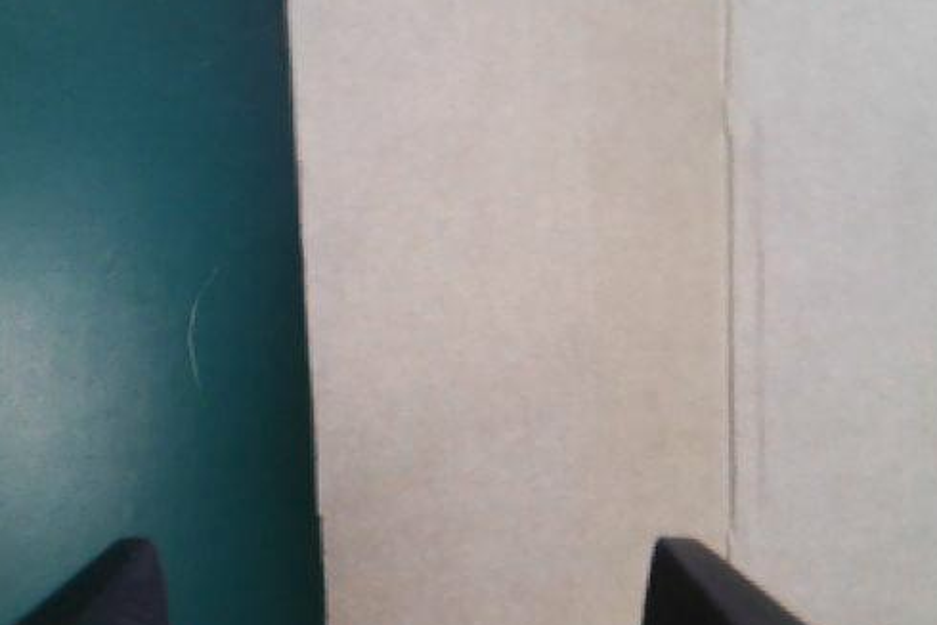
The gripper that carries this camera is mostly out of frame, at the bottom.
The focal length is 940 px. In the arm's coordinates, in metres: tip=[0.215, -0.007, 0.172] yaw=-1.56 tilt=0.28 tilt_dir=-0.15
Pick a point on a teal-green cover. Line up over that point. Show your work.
Teal-green cover: pixel (54, 348)
Where the gripper would land: (398, 491)
Offset right in the picture ≈ -0.078 m
Offset up in the picture ≈ 0.027 m
Picture right, in the arm's axes = (cos(yaw), sin(yaw)) = (cos(-1.56), sin(-1.56)) = (0.011, -1.000)
Picture up, in the arm's axes = (-sin(yaw), cos(yaw)) = (1.000, 0.011)
Move = offset right × picture right + offset up × picture up = -0.078 × (0.011, -1.000) + 0.027 × (1.000, 0.011) = (0.026, 0.078) m
Goal = tip + move = (0.215, -0.007) + (0.026, 0.078) = (0.241, 0.071) m
Length of the move = √(0.026² + 0.078²) = 0.082 m
Lined up already (within 0.02 m)? 0.082 ≥ 0.02, so no
